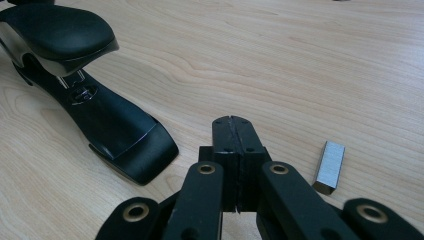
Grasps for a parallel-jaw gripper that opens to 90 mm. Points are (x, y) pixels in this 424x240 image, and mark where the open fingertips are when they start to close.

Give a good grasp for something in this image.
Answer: [[301, 157], [355, 179]]

